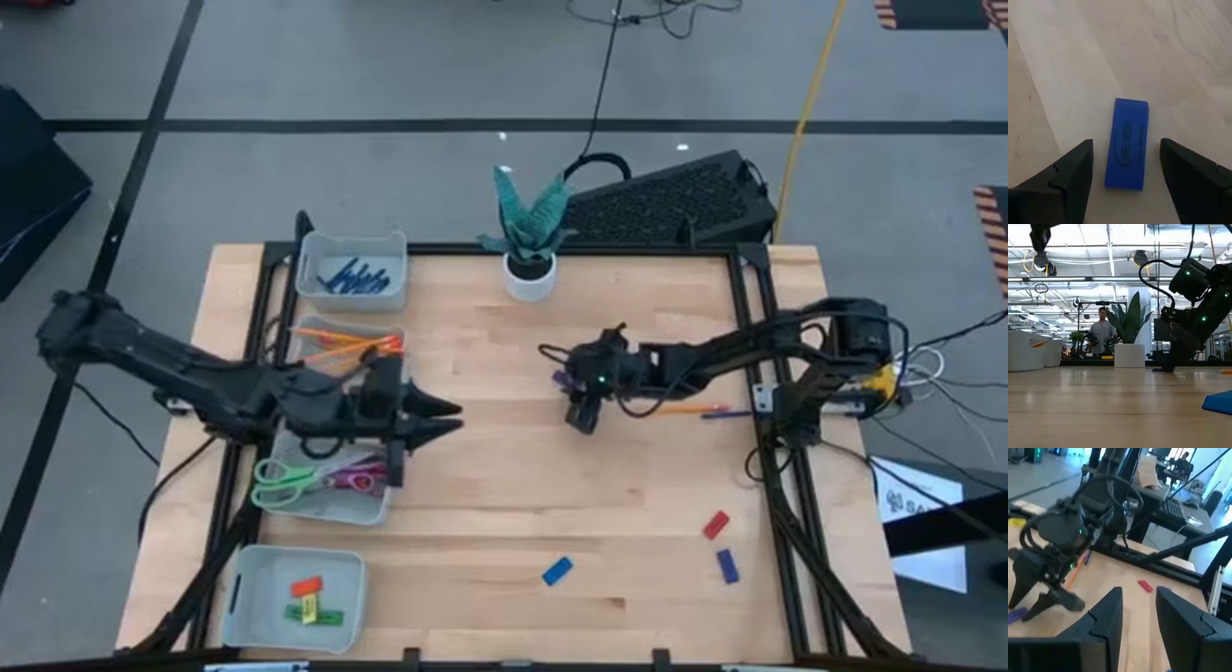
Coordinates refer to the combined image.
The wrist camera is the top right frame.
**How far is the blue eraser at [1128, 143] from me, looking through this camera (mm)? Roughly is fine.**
About 105 millimeters.

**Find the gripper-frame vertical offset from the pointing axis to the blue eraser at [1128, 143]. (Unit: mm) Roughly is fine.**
Offset is 4 millimeters up.

